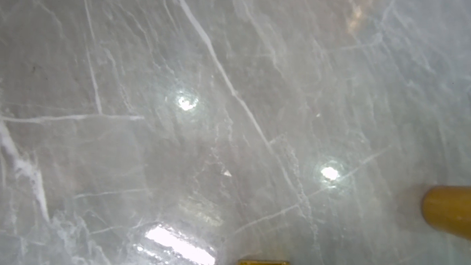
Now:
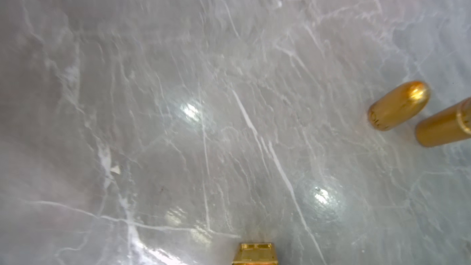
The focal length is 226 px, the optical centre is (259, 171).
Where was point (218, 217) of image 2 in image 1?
[111, 94]
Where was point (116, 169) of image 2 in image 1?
out of view
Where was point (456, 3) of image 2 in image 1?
out of view
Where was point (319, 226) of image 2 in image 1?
[251, 88]
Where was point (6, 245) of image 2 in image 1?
out of view
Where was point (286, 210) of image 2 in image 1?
[204, 72]
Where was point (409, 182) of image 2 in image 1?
[380, 7]
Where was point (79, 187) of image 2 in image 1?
out of view
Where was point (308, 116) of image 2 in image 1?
out of view
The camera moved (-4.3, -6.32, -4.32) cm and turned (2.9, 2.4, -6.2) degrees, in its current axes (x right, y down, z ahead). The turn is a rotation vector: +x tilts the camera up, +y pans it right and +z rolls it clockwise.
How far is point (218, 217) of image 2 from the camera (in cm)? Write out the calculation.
Match in image 1: (111, 94)
Lens distortion: small, but non-square pixels can throw off triangulation
Depth ≈ 14.7 cm
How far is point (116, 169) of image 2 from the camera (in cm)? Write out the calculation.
Match in image 1: out of view, so can't triangulate
Depth ≈ 15.0 cm
